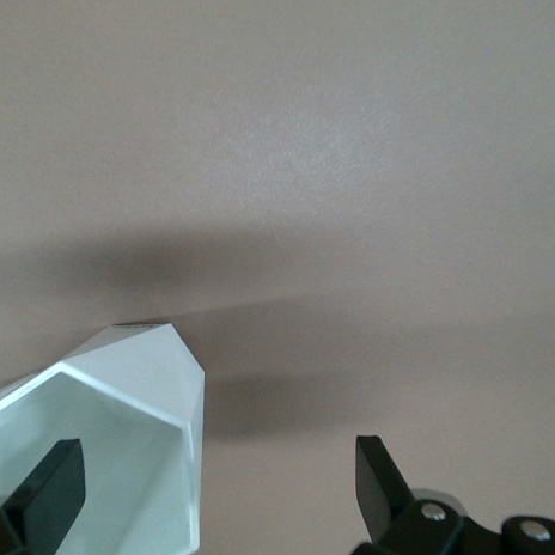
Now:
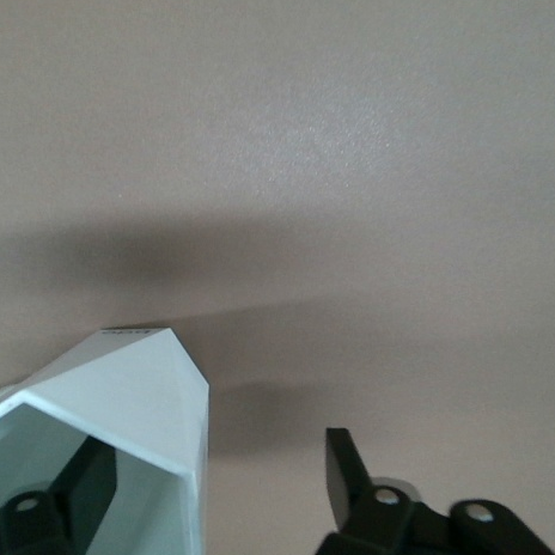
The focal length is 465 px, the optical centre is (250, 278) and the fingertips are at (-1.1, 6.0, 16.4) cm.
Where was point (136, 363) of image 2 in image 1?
[144, 348]
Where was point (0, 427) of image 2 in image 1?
[41, 393]
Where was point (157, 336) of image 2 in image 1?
[160, 329]
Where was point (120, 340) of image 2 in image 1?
[129, 332]
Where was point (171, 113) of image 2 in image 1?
[170, 140]
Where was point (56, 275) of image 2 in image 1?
[73, 279]
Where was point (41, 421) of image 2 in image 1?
[72, 388]
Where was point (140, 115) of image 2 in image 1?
[144, 143]
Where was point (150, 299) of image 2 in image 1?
[153, 299]
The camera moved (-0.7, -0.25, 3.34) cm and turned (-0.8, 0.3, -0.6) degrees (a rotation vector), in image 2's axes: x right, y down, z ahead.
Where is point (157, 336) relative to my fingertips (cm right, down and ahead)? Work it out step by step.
Same point in image 1: (160, 329)
Lens distortion: small, but the shift is too small to rely on once the turn is undone
Estimated depth ≈ 18.4 cm
Right of the camera = (x − centre x) × depth ÷ focal length = (157 − 250) × 18.4 ÷ 465 = -3.7 cm
Down from the camera = (y − centre y) × depth ÷ focal length = (336 − 278) × 18.4 ÷ 465 = 2.3 cm
Offset = (right, down, depth) − fingertips = (-3.7, 2.3, 18.4) − (-1.1, 6.0, 16.4) = (-2.6, -3.7, 2.0) cm
Is that point where the fingertips would close? no
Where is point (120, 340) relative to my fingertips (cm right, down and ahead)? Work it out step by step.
Same point in image 1: (129, 332)
Lens distortion: small
Without the rotation = (129, 332) rotated by (0.8, -0.3, 0.6) degrees = (126, 324)
Shift in y = 324 − 340 = -16 px
Pixels from centre = 324 − 278 = 46 px
Depth = (focal length × move down − pixels from centre × move ahead) ÷ shift = (465 × (-0.25) − 46 × 3.34) ÷ (-16) = (-116.25 − 153.64) ÷ (-16) = -269.89 ÷ (-16) = 16.9 cm
Right of the camera = (x − centre x) × depth ÷ focal length = (120 − 250) × 16.9 ÷ 465 = -4.7 cm
Down from the camera = (y − centre y) × depth ÷ focal length = (340 − 278) × 16.9 ÷ 465 = 2.3 cm
Offset = (right, down, depth) − fingertips = (-4.7, 2.3, 16.9) − (-1.1, 6.0, 16.4) = (-3.6, -3.7, 0.5) cm
Is that point where the fingertips would close? no
